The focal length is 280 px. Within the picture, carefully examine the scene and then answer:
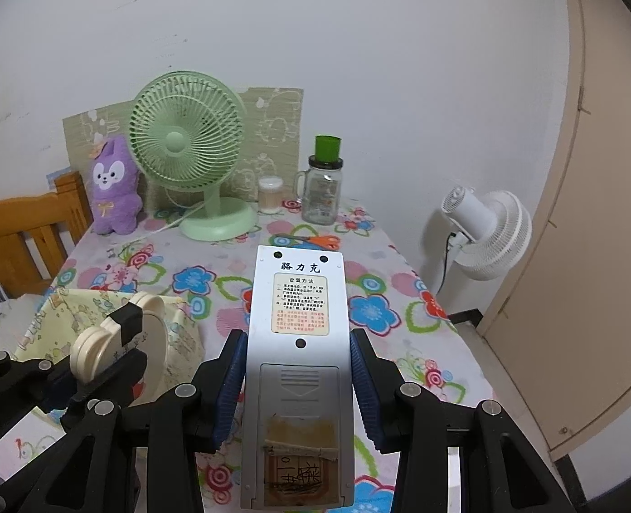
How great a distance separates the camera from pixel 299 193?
69.9 cm

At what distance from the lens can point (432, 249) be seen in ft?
3.069

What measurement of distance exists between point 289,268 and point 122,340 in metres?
0.088

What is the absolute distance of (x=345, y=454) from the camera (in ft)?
0.277

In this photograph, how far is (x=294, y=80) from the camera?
53.3 cm

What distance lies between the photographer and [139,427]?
0.188 ft

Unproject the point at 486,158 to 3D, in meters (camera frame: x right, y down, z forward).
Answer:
(0.571, -0.328, 0.761)

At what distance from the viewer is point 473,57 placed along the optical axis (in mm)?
548

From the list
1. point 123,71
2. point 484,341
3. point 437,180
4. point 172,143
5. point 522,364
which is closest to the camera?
point 172,143

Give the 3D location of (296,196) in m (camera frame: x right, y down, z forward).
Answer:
(-0.047, -0.153, 0.702)

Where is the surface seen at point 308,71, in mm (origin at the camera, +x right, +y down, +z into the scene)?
(-8, -414, 527)

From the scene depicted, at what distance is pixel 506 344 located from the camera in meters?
1.122

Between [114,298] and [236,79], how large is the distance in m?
0.502

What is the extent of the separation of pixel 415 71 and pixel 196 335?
73.4 centimetres

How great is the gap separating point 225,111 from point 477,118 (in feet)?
2.394

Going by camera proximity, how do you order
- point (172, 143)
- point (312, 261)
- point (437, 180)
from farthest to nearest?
point (437, 180)
point (172, 143)
point (312, 261)

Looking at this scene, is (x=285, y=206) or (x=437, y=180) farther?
(x=437, y=180)

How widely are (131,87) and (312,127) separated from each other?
0.438m

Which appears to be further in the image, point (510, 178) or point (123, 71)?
point (510, 178)

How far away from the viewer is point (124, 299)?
9.76 inches

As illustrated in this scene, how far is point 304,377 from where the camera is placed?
101 mm

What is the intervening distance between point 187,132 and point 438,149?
2.176 feet

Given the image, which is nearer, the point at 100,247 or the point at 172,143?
the point at 172,143
